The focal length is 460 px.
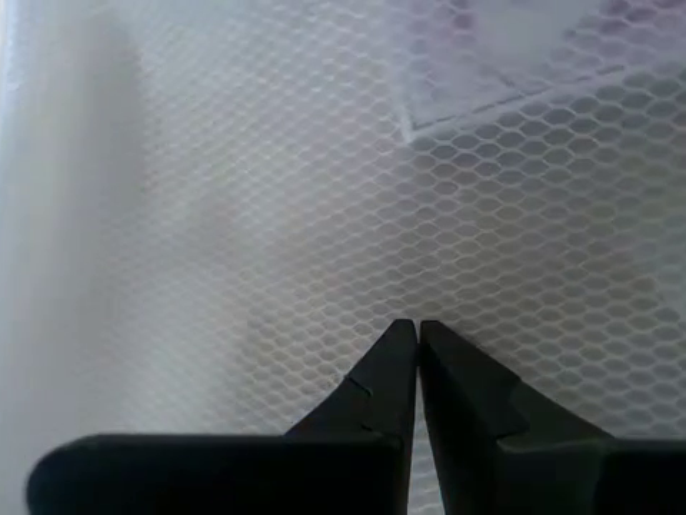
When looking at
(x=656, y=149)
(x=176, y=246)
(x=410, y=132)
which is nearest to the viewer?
(x=656, y=149)

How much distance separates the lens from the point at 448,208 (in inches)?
4.26

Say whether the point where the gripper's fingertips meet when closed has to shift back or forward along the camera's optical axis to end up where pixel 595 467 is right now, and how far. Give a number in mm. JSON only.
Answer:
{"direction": "back", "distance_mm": 71}

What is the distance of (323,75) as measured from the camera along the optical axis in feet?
0.407

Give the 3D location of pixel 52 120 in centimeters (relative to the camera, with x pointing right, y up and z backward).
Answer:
(-9.7, 4.6, -16.1)

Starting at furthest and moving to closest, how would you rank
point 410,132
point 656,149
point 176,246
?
1. point 176,246
2. point 410,132
3. point 656,149

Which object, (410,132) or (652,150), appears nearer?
(652,150)

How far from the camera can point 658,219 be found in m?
0.091

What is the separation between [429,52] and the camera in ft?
0.369

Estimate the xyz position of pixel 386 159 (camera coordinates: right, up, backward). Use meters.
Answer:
(0.011, 0.025, -0.116)

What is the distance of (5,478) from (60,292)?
65 millimetres

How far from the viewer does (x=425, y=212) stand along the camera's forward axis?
0.111 meters

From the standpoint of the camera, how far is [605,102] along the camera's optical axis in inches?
3.75

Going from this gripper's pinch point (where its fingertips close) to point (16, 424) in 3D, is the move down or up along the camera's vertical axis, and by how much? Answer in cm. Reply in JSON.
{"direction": "down", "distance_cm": 3.5}

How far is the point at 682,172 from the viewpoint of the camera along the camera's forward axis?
8.9 cm

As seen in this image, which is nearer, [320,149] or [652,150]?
[652,150]

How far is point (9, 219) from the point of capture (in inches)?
6.56

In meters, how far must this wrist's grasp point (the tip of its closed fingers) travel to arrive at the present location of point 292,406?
0.041

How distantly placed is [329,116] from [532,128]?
0.170 feet

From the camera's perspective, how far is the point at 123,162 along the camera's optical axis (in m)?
0.149

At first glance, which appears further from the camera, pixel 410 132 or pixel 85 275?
pixel 85 275

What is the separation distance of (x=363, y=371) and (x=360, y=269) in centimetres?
4.5

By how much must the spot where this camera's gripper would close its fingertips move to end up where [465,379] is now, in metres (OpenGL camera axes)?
(0.001, 0.000, 0.035)

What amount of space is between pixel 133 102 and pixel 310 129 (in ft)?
0.203

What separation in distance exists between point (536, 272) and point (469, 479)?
49 millimetres

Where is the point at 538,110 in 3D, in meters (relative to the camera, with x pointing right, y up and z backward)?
(0.044, 0.033, -0.101)

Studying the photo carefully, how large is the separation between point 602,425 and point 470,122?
0.073 meters
